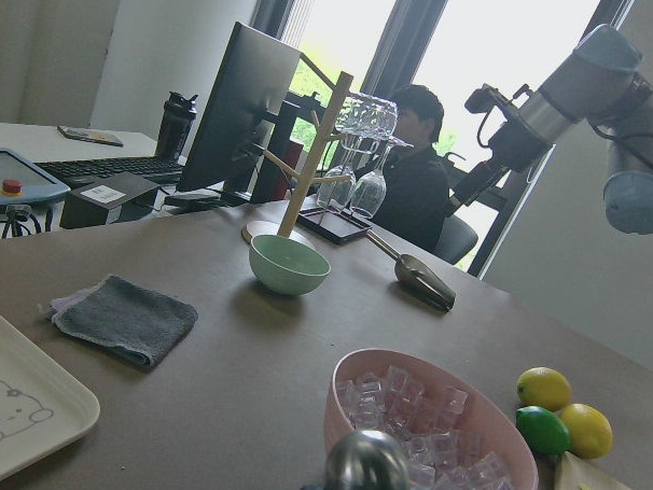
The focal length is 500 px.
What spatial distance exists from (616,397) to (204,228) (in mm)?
823

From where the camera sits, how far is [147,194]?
3.503ft

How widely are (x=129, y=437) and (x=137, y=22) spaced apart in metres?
2.193

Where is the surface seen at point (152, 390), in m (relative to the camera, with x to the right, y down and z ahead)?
(-0.168, 0.140, 0.485)

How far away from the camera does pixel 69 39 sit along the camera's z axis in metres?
2.141

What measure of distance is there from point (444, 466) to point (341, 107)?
2.010 feet

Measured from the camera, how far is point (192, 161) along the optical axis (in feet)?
2.992

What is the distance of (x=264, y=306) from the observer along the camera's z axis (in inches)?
28.57

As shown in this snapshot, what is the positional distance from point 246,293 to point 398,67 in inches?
88.80

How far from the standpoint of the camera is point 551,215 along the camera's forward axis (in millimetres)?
2214

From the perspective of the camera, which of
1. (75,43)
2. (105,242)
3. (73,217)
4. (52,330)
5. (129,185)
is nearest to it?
(52,330)

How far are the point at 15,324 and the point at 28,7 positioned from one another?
2147 millimetres

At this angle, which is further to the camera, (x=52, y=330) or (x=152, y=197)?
(x=152, y=197)

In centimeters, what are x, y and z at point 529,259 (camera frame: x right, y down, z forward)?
(93.0, 6.4, 228.3)

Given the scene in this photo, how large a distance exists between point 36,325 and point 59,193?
0.533 meters

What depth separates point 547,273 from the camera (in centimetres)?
225.6

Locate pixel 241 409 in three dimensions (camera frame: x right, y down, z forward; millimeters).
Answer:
(-86, 168, 509)

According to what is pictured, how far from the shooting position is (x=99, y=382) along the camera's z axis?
0.468 meters

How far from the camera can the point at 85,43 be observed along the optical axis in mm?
2130

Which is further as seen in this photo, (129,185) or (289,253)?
(129,185)

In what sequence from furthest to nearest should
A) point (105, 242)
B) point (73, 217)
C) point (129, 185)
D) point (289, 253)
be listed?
1. point (129, 185)
2. point (73, 217)
3. point (289, 253)
4. point (105, 242)

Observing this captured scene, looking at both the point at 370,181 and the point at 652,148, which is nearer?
the point at 652,148

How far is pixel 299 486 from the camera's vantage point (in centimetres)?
44.7
